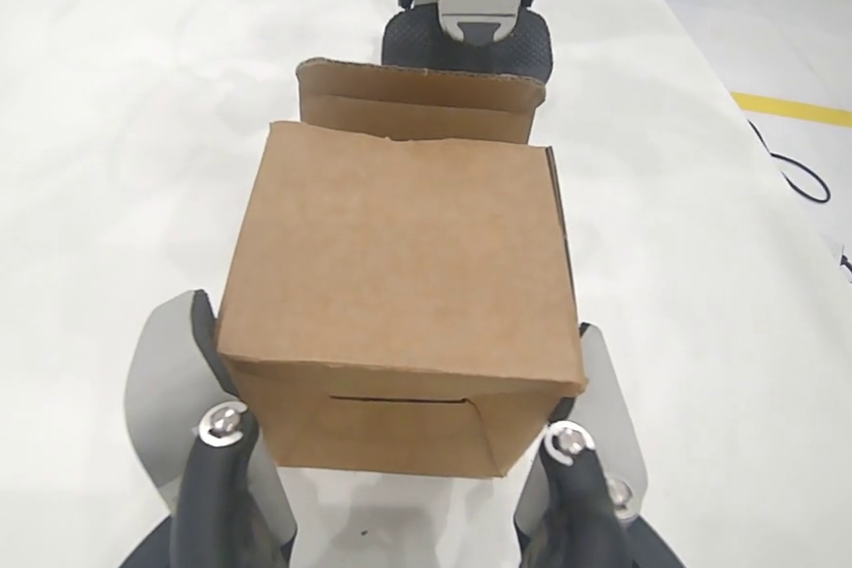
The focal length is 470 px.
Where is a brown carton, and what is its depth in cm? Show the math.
Location: (402, 264)
Endpoints: (225, 289), (576, 317)
Span in the image = √((576 - 225)² + (317 - 289)²) = 352 px
Real span ≈ 7.6 cm
Distance = focal length × real span / span in the image = 470 × 7.6 / 352 = 10.1 cm
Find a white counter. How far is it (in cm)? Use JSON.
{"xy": [5, 194], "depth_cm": 20.6}
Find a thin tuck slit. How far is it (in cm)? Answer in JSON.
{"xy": [391, 400], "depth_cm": 10.2}
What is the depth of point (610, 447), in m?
0.090
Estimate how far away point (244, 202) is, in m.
0.221
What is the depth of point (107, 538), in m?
0.141
